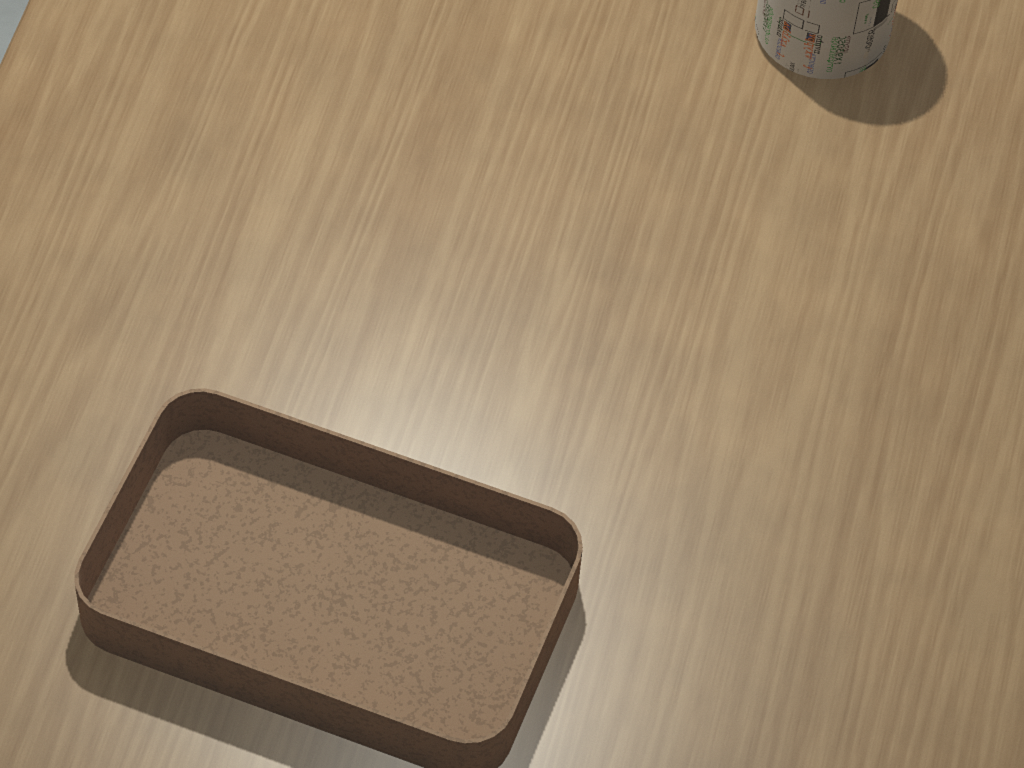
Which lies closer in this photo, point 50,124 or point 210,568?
point 210,568

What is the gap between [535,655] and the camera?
1598 mm

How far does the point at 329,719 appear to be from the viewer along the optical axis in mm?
1603

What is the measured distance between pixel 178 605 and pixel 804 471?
0.343 metres

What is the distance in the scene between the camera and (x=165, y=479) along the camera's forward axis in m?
1.691

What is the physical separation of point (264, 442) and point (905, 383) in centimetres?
35.3

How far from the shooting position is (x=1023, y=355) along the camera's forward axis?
1759mm

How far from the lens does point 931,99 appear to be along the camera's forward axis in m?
1.855

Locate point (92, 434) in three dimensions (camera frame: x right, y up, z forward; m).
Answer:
(-0.225, -0.027, 1.708)

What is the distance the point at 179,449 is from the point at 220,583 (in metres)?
0.086

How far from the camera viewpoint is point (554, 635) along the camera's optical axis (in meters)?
1.631

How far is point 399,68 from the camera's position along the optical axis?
72.94 inches

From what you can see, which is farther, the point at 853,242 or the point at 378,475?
the point at 853,242

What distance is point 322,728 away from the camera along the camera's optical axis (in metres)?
1.614

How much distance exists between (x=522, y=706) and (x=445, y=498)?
132 millimetres

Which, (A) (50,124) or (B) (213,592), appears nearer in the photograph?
(B) (213,592)

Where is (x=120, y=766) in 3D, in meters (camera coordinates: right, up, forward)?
(-0.197, -0.193, 1.601)
